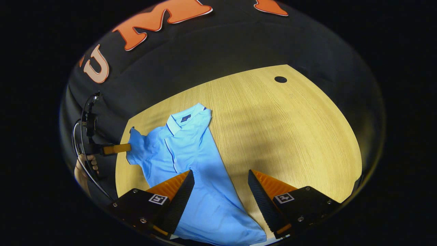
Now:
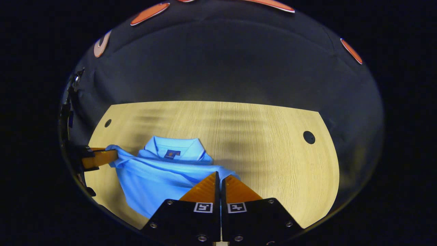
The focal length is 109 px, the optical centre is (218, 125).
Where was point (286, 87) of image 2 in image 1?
[245, 55]
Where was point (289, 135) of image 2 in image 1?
[261, 83]
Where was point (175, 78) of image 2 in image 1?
[172, 76]
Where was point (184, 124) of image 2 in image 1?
[189, 101]
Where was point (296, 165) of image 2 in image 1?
[274, 97]
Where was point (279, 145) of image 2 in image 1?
[255, 89]
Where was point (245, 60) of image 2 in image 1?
[207, 50]
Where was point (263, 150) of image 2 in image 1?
[244, 95]
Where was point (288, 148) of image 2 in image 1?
[263, 89]
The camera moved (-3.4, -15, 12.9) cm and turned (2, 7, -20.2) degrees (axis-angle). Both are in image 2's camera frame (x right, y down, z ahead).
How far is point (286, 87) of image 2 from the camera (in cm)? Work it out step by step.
Same point in image 1: (245, 55)
Lens distortion: too large to triangulate
Depth by eye ≈ 28.4 cm
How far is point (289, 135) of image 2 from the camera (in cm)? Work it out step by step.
Same point in image 1: (261, 83)
Lens distortion: too large to triangulate
Depth by eye ≈ 28.0 cm
